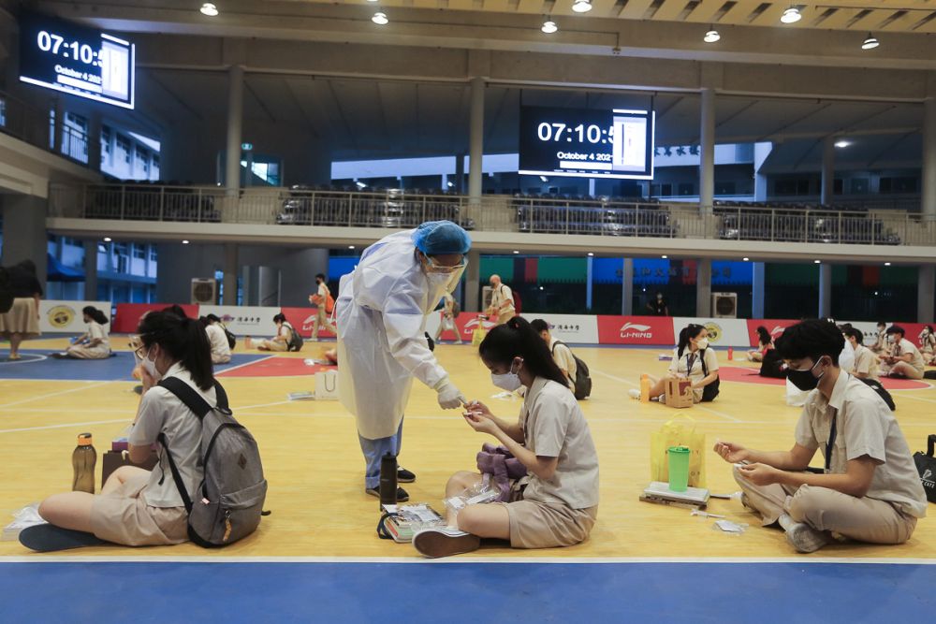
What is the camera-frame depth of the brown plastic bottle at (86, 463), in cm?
399.8
